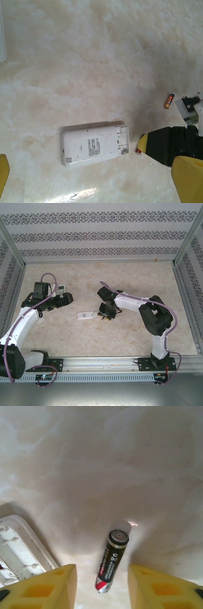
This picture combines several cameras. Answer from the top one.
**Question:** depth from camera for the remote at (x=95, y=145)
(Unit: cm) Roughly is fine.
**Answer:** 26 cm

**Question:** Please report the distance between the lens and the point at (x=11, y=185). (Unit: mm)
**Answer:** 199 mm

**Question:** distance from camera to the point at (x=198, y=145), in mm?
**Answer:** 251 mm

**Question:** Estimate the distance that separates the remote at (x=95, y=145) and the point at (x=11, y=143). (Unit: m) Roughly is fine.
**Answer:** 0.12 m

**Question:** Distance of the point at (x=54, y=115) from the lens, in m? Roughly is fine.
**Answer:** 0.24 m

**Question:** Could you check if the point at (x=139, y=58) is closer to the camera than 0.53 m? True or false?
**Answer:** true

